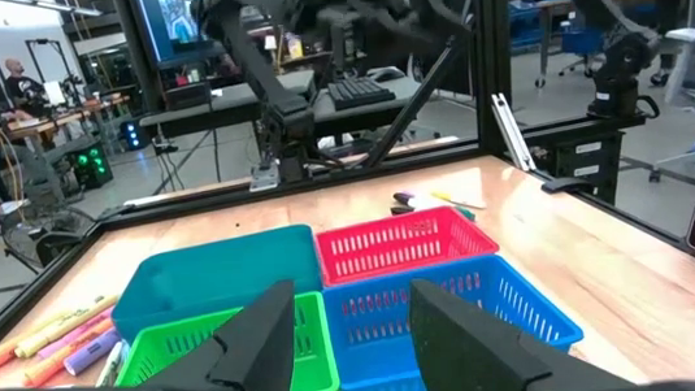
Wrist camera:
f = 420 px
<question>To hide the teal bin at pixel (x=203, y=279), which half of the photo should you cover, the right or left?</question>
<answer>Left</answer>
<question>If someone blew on the teal bin at pixel (x=203, y=279) from the side facing away from the middle of the photo, which way would it drift in the image, right or left?</question>
<answer>Right</answer>
